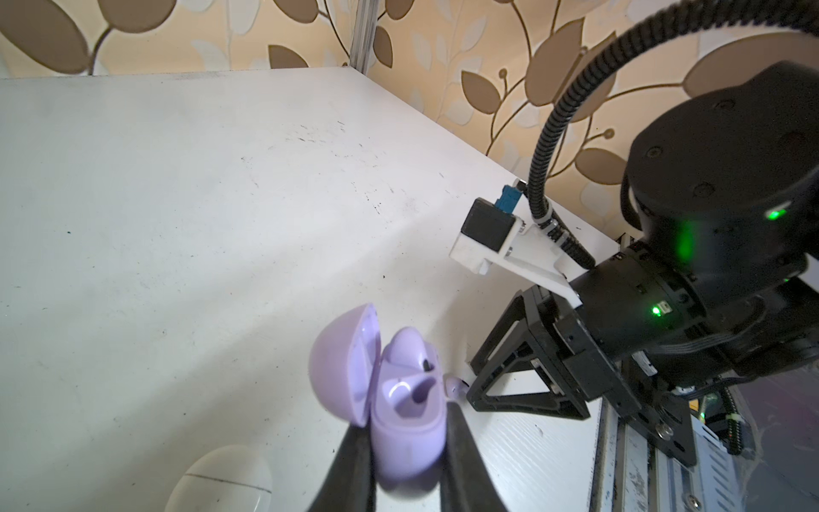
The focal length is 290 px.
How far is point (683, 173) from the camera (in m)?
0.12
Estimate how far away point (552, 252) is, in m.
0.20
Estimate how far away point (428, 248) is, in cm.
35.8
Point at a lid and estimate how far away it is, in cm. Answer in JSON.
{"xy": [342, 367], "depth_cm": 7.5}
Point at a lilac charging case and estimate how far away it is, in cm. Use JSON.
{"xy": [368, 385], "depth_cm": 8.1}
